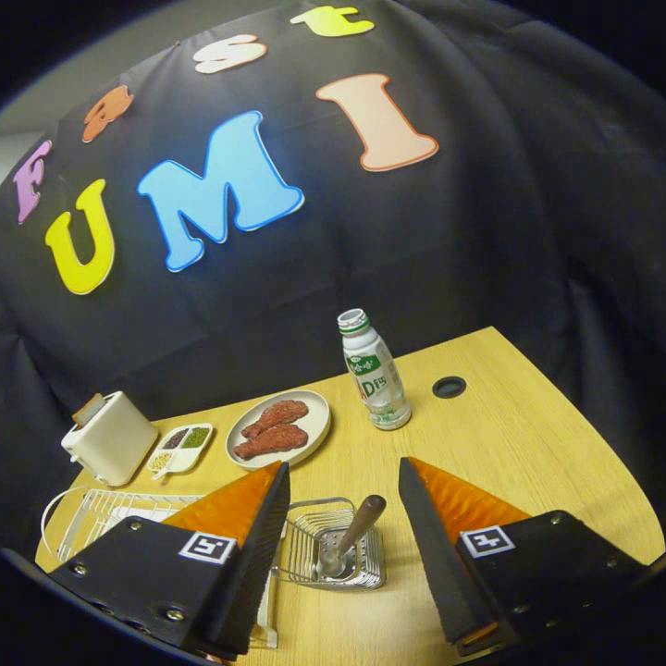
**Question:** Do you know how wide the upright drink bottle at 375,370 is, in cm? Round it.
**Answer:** About 6 cm

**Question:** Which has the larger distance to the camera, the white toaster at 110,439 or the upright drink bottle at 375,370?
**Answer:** The white toaster

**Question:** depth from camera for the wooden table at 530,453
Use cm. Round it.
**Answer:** About 27 cm

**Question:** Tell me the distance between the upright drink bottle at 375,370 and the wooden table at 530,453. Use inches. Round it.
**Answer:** About 8 in

